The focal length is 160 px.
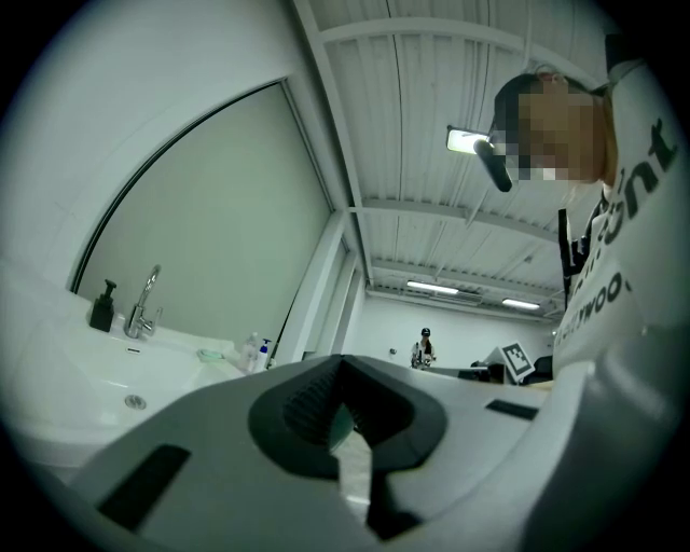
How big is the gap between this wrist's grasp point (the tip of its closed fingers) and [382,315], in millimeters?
4608

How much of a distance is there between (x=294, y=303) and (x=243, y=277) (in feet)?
2.40

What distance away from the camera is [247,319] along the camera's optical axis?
1155mm

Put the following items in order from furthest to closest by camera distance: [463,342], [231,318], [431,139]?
[463,342] > [431,139] > [231,318]

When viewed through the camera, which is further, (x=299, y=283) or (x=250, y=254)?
(x=299, y=283)

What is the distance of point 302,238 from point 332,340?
5.453ft

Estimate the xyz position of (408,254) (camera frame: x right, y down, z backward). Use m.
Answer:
(1.283, -0.446, -3.156)

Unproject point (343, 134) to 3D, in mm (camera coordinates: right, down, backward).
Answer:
(-13, -1419, -1310)

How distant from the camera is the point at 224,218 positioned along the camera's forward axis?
844 mm

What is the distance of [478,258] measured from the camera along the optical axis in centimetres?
253.3

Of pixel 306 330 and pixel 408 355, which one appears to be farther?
pixel 408 355

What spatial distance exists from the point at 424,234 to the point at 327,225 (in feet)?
5.25

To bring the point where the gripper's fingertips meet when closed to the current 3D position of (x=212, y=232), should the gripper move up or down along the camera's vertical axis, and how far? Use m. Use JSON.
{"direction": "up", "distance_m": 0.317}

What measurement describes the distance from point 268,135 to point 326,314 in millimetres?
2422

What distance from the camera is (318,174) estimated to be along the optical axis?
66.11 inches

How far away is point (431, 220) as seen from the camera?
7.188ft

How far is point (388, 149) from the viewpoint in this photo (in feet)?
4.90

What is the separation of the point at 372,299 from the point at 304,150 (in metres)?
4.03

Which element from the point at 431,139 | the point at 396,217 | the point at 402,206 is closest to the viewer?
the point at 431,139

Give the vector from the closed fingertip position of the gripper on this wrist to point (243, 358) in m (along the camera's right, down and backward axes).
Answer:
(-0.448, 0.301, -0.486)

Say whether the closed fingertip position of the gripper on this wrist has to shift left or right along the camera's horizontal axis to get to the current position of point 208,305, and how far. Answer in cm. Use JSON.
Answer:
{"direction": "left", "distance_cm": 85.2}

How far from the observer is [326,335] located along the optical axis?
2531 mm

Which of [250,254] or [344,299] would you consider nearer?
[250,254]

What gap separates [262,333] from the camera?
1.34 metres

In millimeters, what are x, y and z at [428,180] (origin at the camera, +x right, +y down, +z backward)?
(1024, -1181, -1692)

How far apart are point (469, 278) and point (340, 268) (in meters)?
2.84

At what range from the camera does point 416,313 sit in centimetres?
435.3
